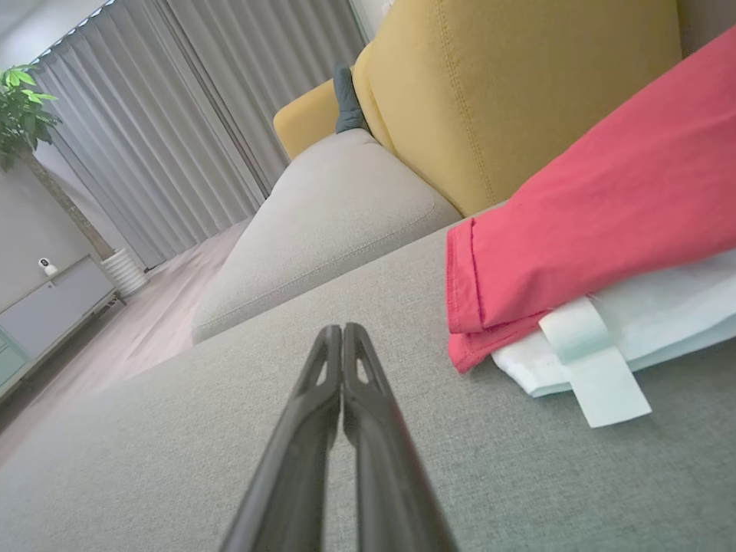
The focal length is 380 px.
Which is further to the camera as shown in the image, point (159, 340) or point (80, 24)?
point (80, 24)

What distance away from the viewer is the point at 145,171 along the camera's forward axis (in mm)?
3652

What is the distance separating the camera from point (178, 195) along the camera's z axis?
377.5 centimetres

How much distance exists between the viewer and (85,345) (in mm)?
2481

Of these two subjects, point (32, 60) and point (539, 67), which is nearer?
point (539, 67)

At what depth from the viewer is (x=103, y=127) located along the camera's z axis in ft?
11.358

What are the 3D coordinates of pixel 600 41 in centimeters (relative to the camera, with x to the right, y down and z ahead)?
(28.3, -28.6, 49.3)

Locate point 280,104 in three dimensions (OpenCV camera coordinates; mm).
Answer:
(-811, -1571, 3540)

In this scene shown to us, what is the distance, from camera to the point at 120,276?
3178 mm

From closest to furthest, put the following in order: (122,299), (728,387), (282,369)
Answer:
(728,387) < (282,369) < (122,299)

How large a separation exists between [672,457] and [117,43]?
14.378ft

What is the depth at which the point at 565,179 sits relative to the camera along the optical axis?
9.37 inches

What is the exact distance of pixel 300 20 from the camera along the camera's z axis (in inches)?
130.23

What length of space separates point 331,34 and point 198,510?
3.853 meters

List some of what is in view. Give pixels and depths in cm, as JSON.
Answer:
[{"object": "potted plant", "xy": [1, 116], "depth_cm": 256.6}]

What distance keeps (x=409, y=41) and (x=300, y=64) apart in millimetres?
3304

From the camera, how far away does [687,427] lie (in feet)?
0.527

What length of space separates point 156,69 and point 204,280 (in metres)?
2.230
